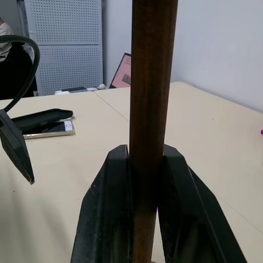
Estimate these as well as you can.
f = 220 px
Query: Let me know the depth of point [262, 153]. Give it in mm.
Result: 421 millimetres
Query: Which of point [155, 130] and point [151, 252] is at the front, depth-wise?
Result: point [155, 130]
Query: Estimate the real-world distance between point [23, 146] and point [262, 153]. Give it in mm.
Result: 421 millimetres
Query: Which is the more faraway one, point [144, 57] or point [38, 36]?
Result: point [38, 36]
